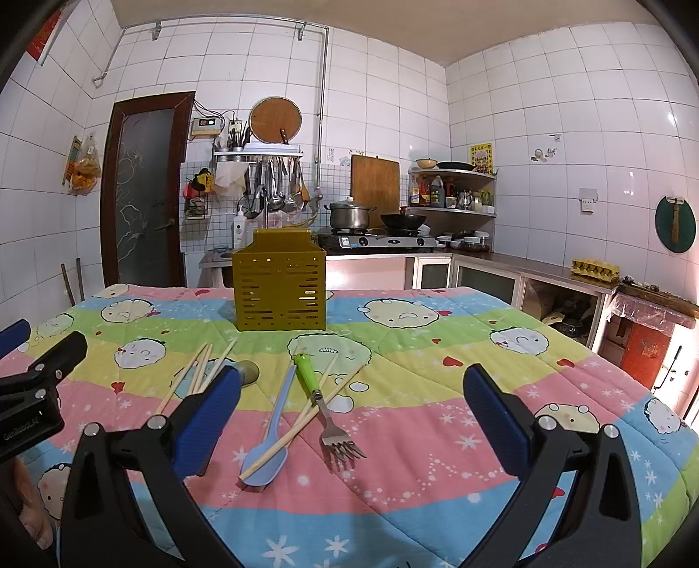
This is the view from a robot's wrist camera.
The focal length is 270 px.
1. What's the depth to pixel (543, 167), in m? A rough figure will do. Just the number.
1.46
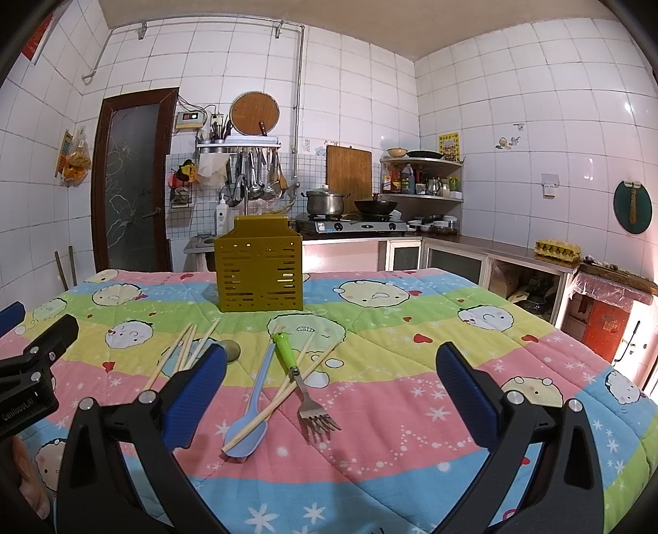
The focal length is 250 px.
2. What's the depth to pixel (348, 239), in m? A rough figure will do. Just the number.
1.45
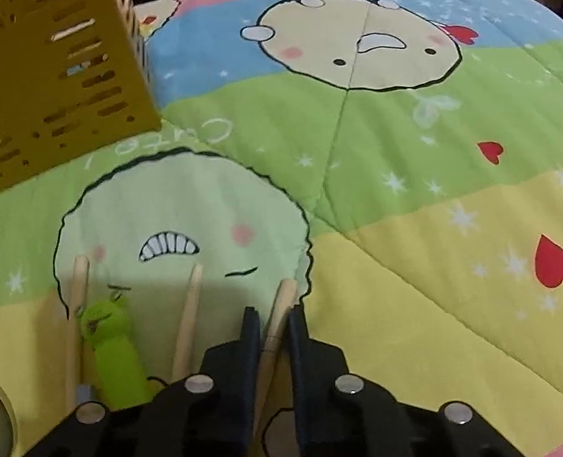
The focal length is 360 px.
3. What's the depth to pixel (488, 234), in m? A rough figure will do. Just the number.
0.13
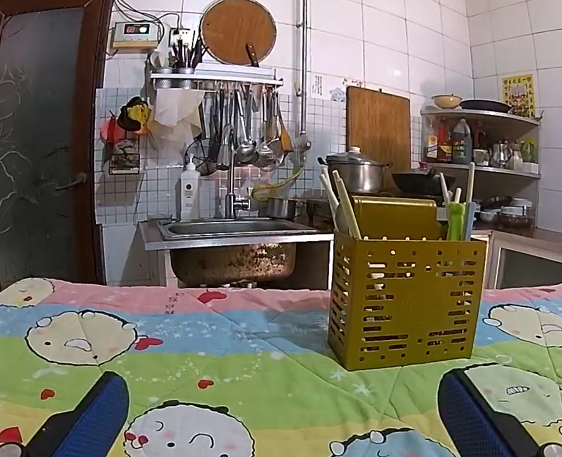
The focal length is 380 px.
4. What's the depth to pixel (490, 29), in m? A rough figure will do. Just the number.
2.07
